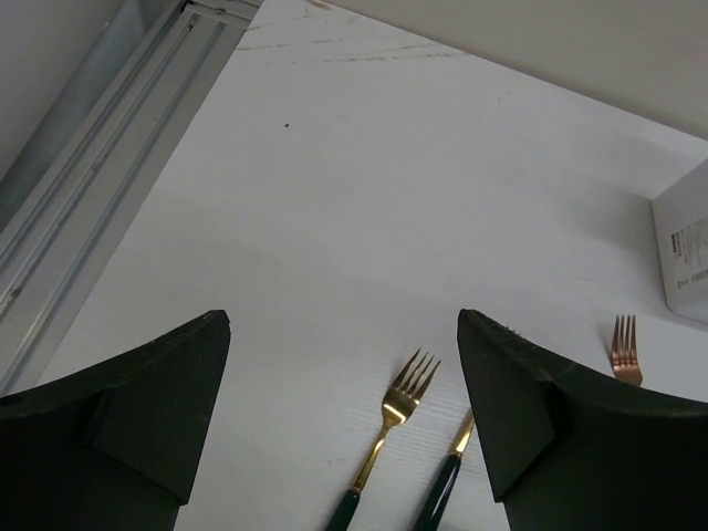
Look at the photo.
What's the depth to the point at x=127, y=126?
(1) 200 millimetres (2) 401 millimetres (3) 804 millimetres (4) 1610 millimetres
2

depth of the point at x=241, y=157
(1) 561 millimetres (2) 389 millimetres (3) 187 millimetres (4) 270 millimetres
2

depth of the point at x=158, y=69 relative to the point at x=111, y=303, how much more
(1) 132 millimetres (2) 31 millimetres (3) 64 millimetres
1

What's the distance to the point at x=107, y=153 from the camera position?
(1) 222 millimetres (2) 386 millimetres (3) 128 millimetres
2

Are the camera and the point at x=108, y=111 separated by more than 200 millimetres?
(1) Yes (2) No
1

